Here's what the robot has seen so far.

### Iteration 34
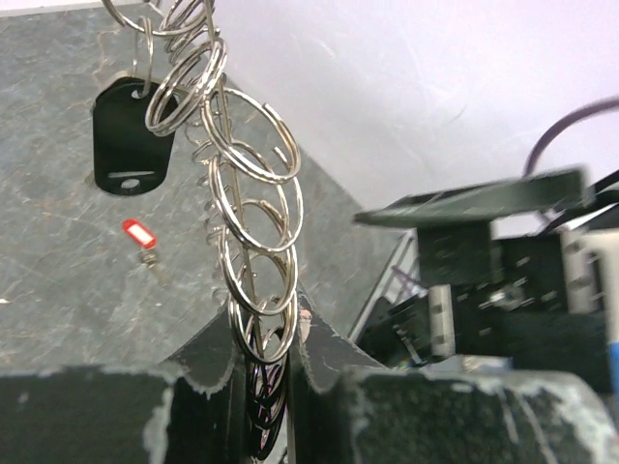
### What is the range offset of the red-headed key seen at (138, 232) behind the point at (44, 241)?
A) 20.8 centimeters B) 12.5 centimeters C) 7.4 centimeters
C)

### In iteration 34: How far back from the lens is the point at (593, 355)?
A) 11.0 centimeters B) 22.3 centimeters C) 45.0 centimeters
B)


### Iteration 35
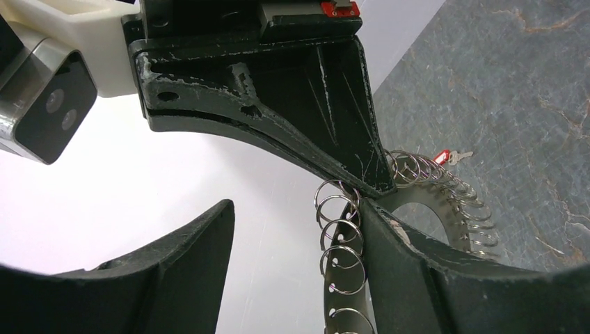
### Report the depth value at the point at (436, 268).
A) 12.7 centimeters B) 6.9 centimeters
B)

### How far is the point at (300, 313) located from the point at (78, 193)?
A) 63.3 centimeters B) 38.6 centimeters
A)

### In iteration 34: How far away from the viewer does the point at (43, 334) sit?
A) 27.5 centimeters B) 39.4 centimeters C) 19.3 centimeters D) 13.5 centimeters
B)

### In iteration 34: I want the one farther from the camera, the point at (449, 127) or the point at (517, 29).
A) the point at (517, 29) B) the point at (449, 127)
B)

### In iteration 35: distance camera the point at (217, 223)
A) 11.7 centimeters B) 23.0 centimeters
A)

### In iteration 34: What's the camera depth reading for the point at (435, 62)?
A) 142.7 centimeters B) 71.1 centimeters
B)

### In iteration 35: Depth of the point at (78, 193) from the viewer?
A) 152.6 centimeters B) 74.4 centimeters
B)

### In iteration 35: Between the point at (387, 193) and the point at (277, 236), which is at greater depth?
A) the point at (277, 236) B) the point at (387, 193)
A)

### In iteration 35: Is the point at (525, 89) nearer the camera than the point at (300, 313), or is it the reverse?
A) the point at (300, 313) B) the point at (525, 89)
B)

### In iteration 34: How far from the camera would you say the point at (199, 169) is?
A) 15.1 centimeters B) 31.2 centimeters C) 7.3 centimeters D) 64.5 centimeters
D)

